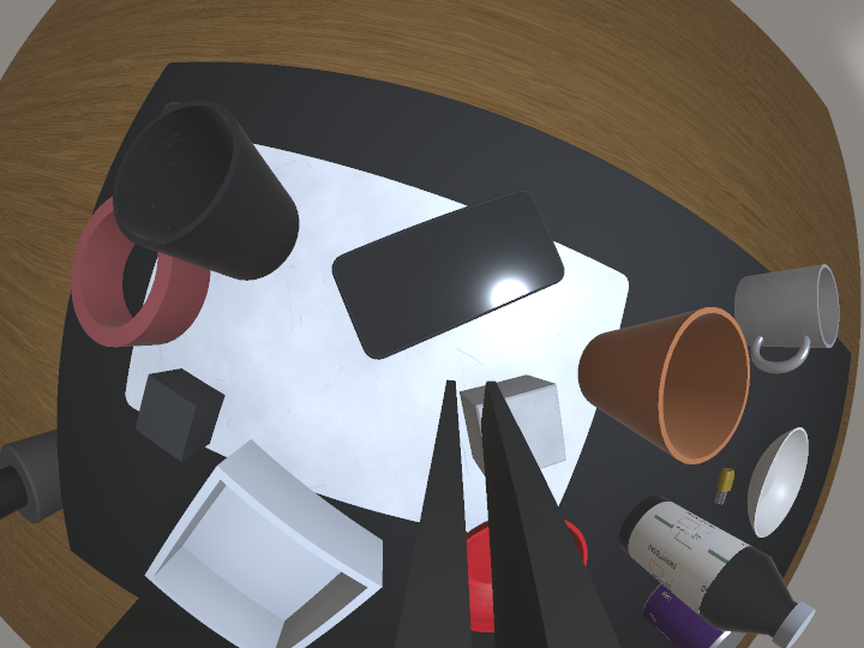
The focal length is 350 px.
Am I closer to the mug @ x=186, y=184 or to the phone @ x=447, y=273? phone
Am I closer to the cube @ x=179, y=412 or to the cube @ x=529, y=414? cube @ x=529, y=414
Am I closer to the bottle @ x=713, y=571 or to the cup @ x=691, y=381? cup
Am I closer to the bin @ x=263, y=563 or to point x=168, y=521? bin @ x=263, y=563
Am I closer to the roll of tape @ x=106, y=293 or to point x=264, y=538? point x=264, y=538
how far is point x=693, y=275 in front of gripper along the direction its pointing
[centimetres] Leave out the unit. 16.5
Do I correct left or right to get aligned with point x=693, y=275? right
